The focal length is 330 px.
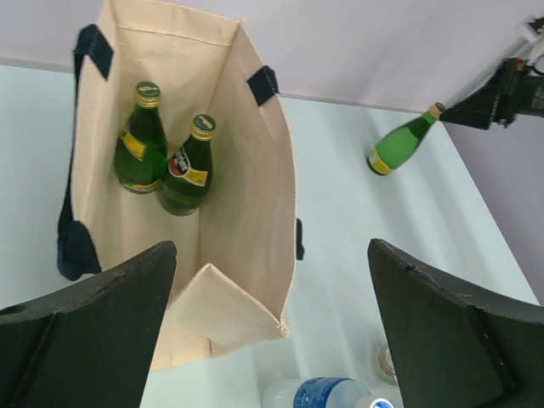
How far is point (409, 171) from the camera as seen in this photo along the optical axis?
0.769 m

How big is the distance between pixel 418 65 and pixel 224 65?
0.560 metres

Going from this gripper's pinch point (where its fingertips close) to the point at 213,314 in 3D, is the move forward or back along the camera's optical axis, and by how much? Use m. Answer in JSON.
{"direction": "forward", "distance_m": 0.139}

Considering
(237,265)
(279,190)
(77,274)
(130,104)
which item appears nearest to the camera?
(77,274)

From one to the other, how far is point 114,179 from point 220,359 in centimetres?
28.8

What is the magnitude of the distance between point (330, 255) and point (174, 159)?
309 millimetres

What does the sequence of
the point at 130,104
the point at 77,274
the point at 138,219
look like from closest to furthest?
the point at 77,274 → the point at 130,104 → the point at 138,219

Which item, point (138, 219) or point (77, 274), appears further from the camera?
point (138, 219)

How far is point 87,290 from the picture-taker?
0.090 meters

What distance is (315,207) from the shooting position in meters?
0.614

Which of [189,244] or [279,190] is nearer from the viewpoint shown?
[279,190]

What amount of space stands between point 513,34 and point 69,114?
930 millimetres

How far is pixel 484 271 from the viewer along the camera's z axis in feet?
2.322

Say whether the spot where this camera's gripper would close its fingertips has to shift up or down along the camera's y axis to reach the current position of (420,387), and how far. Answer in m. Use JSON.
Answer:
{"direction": "down", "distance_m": 0.036}

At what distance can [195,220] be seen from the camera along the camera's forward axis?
0.511 m

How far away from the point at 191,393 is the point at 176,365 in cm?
3.9

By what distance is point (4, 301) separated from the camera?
0.379 m

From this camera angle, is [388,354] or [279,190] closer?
[279,190]

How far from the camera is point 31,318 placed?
0.067m

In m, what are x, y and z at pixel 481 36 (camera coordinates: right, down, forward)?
(0.461, -0.378, 0.733)

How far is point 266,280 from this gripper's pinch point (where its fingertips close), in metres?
0.138

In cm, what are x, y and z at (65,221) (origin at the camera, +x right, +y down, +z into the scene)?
(-14.3, 1.0, 22.6)

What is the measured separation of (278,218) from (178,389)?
267mm

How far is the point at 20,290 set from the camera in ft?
1.277

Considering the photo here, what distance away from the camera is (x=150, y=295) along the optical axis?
0.400 feet

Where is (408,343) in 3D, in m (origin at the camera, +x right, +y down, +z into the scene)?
(0.043, 0.044, 0.106)

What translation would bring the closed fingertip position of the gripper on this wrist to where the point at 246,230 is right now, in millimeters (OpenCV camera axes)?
(-27, 8, 199)
